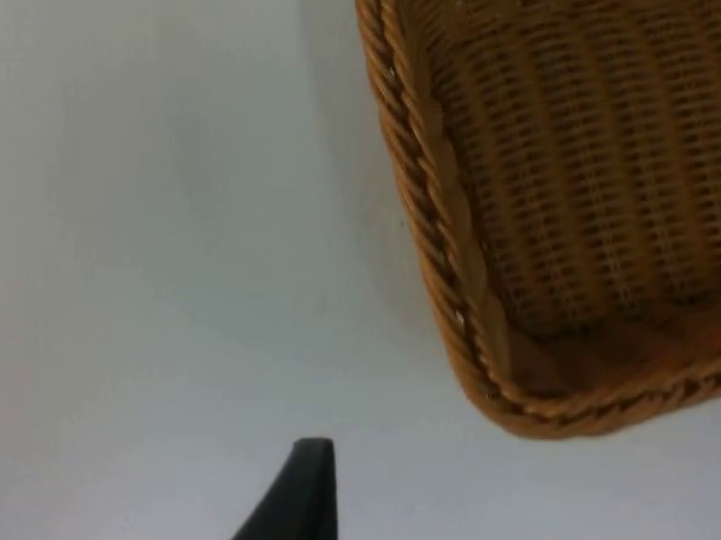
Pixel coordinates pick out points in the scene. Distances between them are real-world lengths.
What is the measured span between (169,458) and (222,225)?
105 millimetres

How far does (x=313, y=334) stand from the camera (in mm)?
325

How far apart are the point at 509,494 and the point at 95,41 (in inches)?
10.87

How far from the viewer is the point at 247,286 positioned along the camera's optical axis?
0.33 meters

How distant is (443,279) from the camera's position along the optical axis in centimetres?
26.2

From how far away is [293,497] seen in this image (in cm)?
12.1

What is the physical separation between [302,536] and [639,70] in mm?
283

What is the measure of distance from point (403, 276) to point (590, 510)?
0.418ft

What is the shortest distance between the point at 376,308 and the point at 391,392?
38 millimetres

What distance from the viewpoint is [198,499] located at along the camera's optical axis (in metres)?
0.32

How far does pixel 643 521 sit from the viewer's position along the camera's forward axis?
315 millimetres

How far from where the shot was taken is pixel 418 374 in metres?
0.32

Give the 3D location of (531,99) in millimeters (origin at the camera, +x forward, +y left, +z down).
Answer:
(326, -74, -75)

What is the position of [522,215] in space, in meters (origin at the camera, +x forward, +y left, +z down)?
(0.322, -0.070, -0.023)

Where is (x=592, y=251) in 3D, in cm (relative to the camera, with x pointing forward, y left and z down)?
(32.0, -10.0, -0.8)

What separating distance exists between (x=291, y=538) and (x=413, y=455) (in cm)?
21.4

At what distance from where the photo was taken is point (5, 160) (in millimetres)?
337

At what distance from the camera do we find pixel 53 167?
13.25 inches
